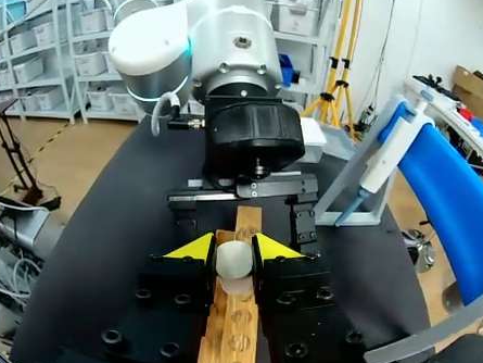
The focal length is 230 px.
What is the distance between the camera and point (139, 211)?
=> Roughly 418 mm from the viewpoint.
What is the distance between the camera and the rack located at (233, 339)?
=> Roughly 199 mm from the viewpoint.
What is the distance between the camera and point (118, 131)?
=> Roughly 1968 mm from the viewpoint.
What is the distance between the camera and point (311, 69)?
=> Roughly 2021 mm from the viewpoint.
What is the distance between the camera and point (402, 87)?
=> Roughly 2059 mm from the viewpoint.
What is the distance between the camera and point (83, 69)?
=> Roughly 1625 mm from the viewpoint.
